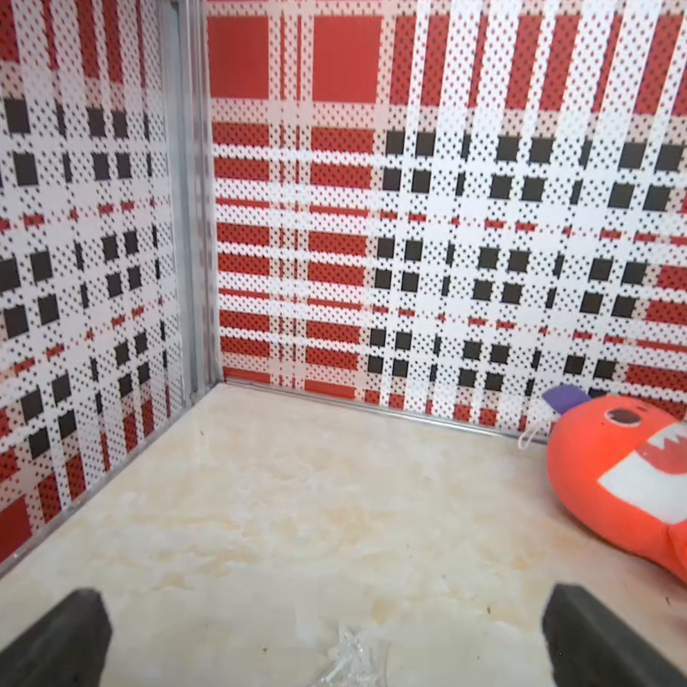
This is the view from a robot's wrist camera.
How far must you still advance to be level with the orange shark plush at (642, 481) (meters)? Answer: Approximately 0.182 m.
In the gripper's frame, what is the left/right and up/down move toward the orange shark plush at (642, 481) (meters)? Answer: Right: 0.216 m, down: 0.131 m.
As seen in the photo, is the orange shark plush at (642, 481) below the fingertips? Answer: No.
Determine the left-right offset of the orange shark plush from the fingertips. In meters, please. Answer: Right: 0.216 m.
